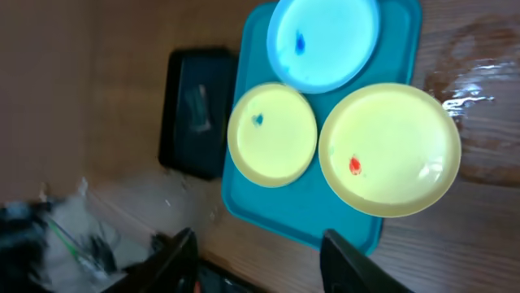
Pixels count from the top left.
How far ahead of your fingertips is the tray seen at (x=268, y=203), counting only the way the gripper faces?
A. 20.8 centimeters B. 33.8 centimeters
B. 33.8 centimeters
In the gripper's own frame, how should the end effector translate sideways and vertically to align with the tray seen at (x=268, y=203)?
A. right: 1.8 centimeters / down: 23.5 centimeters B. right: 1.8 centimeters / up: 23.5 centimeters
A. right: 1.8 centimeters / down: 23.5 centimeters
